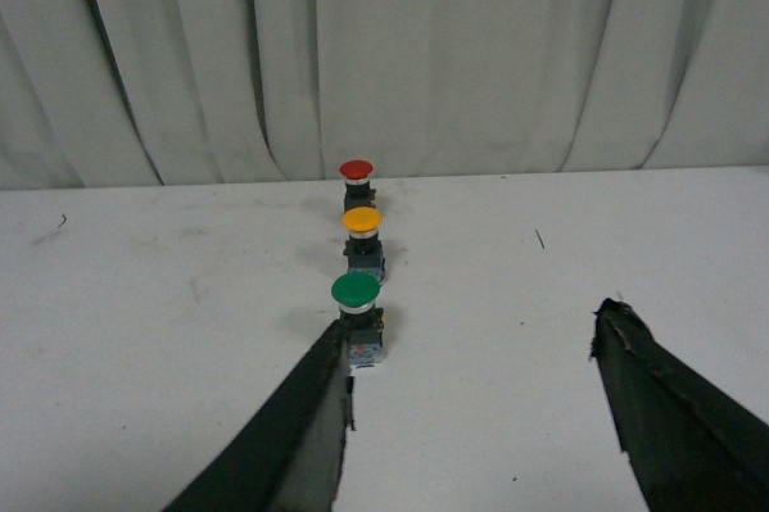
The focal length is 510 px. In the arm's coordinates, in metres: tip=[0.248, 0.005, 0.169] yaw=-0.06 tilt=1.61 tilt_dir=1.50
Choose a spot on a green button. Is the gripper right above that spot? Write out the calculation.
Green button: at (354, 290)
Spot straight below the gripper: below the picture
Gap right in the picture ≈ -0.054 m
Gap up in the picture ≈ 0.247 m
Picture right, in the arm's axes = (cos(yaw), sin(yaw)) = (cos(-0.06), sin(-0.06)) = (0.998, -0.060)
Picture up, in the arm's axes = (-sin(yaw), cos(yaw)) = (0.060, 0.998)
Move = gap right * picture right + gap up * picture up = -0.054 * (0.998, -0.060) + 0.247 * (0.060, 0.998) = (-0.039, 0.250) m
Target = tip + move = (0.248, 0.005) + (-0.039, 0.250) = (0.209, 0.255) m
Length of the move = sqrt((-0.039)^2 + 0.250^2) = 0.253 m
Lined up (within 0.02 m)? 0.253 >= 0.02, so no
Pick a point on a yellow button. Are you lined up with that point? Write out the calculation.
Yellow button: at (362, 221)
Spot straight below the gripper: below the picture
Gap right in the picture ≈ -0.055 m
Gap up in the picture ≈ 0.346 m
Picture right, in the arm's axes = (cos(yaw), sin(yaw)) = (cos(-0.06), sin(-0.06)) = (0.998, -0.060)
Picture up, in the arm's axes = (-sin(yaw), cos(yaw)) = (0.060, 0.998)
Move = gap right * picture right + gap up * picture up = -0.055 * (0.998, -0.060) + 0.346 * (0.060, 0.998) = (-0.034, 0.349) m
Target = tip + move = (0.248, 0.005) + (-0.034, 0.349) = (0.214, 0.354) m
Length of the move = sqrt((-0.034)^2 + 0.349^2) = 0.351 m
Lined up (within 0.02 m)? 0.351 >= 0.02, so no
